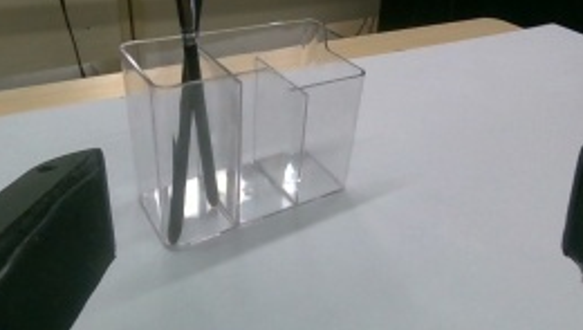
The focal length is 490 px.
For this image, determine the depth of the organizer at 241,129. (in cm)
About 25.0 centimetres.
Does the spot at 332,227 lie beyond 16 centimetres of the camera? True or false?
true
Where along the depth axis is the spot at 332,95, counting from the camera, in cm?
I'd say 27.5 centimetres.
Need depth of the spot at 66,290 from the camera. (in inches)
That's 3.0 inches.
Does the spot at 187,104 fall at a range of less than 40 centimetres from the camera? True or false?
true
